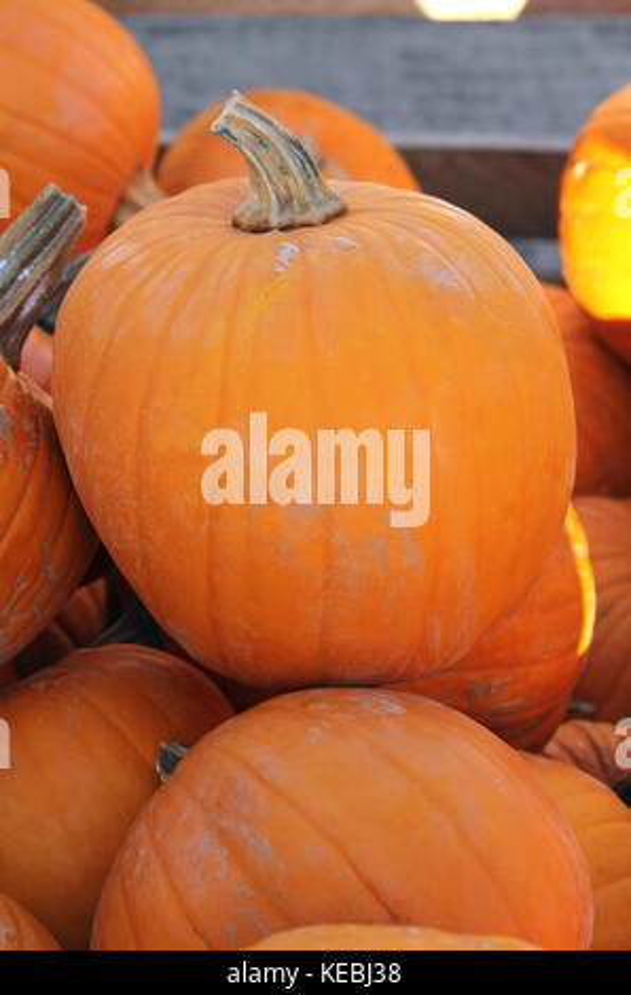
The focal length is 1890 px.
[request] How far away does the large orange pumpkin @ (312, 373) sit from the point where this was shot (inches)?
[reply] 36.9in
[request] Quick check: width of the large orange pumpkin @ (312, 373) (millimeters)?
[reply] 275mm
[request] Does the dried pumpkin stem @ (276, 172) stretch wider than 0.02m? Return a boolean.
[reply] true
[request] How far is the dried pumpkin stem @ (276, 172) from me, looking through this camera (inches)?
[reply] 39.2in
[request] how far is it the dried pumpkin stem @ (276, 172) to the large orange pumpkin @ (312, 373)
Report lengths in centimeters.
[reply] 12.6cm
